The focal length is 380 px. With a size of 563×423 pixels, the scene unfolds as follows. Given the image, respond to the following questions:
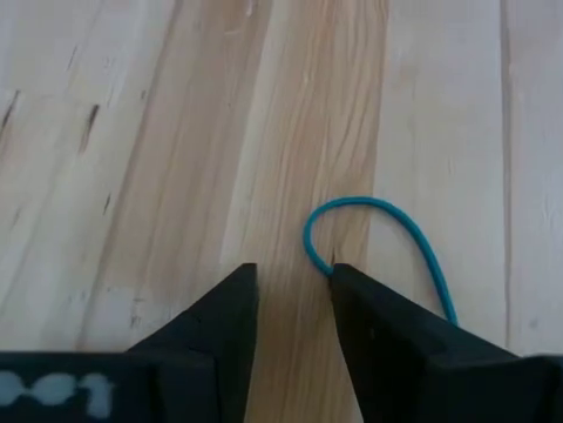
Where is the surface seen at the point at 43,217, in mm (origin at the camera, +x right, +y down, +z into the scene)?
(-72, 2, 111)

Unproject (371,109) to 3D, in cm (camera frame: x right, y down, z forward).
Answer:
(3.1, -3.5, 13.4)

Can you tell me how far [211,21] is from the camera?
138 mm

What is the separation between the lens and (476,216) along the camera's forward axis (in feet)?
0.417

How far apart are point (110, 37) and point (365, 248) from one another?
0.114 meters

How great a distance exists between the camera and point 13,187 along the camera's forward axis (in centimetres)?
11.2

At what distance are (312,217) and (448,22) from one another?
98 millimetres

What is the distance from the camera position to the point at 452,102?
13.9 cm

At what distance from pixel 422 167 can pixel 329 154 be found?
32 mm

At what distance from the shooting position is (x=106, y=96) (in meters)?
0.125

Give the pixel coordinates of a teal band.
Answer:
(309,239)

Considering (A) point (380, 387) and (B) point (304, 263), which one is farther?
(B) point (304, 263)

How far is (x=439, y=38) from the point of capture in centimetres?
14.7

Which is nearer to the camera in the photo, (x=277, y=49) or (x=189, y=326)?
(x=189, y=326)

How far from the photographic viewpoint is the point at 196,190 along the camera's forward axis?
11.9 cm

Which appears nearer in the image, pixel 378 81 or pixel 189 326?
pixel 189 326

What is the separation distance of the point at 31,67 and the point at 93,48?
0.022 m

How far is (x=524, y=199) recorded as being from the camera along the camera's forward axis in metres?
0.131
